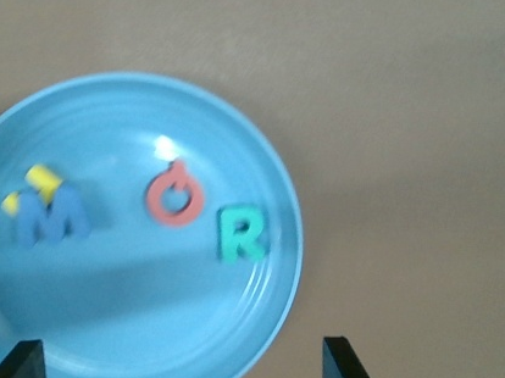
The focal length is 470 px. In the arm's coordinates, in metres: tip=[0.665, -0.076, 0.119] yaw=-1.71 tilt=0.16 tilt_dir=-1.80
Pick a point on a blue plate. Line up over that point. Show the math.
Blue plate: pixel (144, 249)
Going straight down, the gripper lands at: (164, 249)
Offset right in the image ≈ -0.012 m
Offset up in the image ≈ 0.001 m
Image right, in the arm's axes = (cos(yaw), sin(yaw)) = (cos(-1.71), sin(-1.71)) = (-0.139, -0.990)
Image up, in the arm's axes = (-sin(yaw), cos(yaw)) = (0.990, -0.139)
Move = offset right × image right + offset up × image up = -0.012 × (-0.139, -0.990) + 0.001 × (0.990, -0.139) = (0.003, 0.012) m
Target = tip + move = (0.665, -0.076) + (0.003, 0.012) = (0.668, -0.064) m
Length of the move = √(0.003² + 0.012²) = 0.012 m
Lined up to begin with (within 0.02 m)? 0.012 < 0.02, so yes
